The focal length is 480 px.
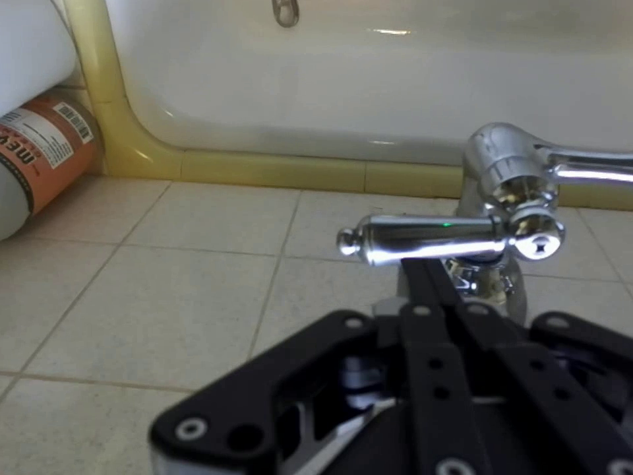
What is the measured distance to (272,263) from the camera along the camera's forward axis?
1.051 feet

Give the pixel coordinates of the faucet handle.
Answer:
(426, 239)

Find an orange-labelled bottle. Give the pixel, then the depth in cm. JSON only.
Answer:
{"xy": [31, 155], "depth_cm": 31.7}

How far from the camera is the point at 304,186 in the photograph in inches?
15.74

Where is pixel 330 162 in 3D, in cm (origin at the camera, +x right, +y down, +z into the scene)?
(1.2, -6.2, 39.7)

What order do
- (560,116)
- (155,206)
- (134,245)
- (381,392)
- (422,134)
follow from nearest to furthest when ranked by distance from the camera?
(381,392) → (134,245) → (155,206) → (422,134) → (560,116)

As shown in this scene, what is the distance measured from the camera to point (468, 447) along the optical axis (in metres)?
0.072

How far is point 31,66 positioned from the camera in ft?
1.034

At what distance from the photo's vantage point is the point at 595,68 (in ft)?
1.584

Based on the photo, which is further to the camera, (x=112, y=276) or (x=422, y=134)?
(x=422, y=134)

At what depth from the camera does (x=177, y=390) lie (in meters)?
0.239

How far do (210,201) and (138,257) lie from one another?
7.9 cm

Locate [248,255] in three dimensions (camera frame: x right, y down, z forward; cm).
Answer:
(-4.6, 1.2, 32.8)

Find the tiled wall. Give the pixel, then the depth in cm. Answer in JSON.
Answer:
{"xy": [169, 310], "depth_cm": 28.5}

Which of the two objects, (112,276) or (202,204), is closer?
(112,276)

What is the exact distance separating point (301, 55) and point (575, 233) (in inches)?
12.44

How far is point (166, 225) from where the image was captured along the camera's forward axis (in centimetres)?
35.4

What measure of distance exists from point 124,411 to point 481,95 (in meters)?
0.439

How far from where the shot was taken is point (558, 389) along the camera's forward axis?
3.47 inches

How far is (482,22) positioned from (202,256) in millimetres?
363
